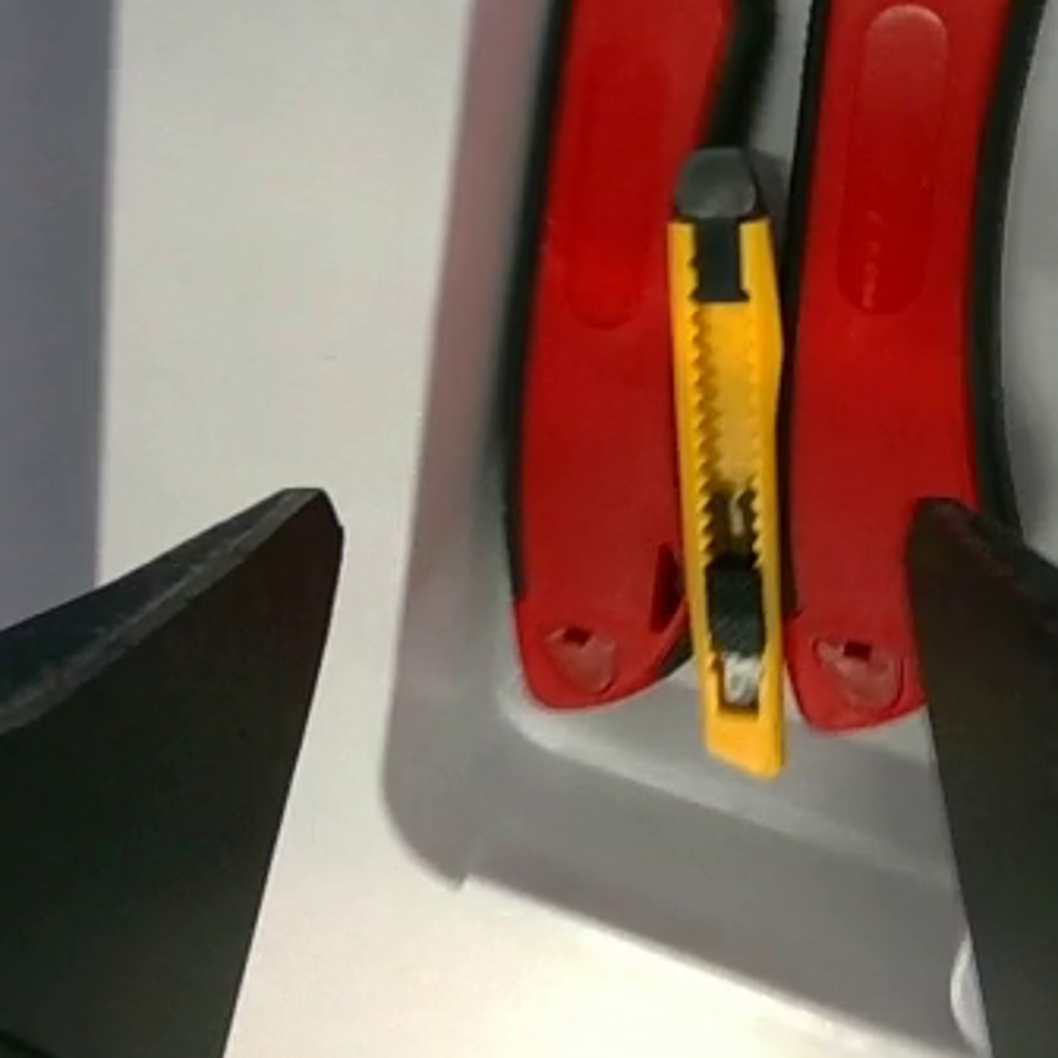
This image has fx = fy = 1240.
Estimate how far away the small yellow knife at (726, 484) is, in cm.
19.8
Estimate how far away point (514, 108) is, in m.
0.19
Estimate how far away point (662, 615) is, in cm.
20.5
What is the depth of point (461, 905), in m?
0.27
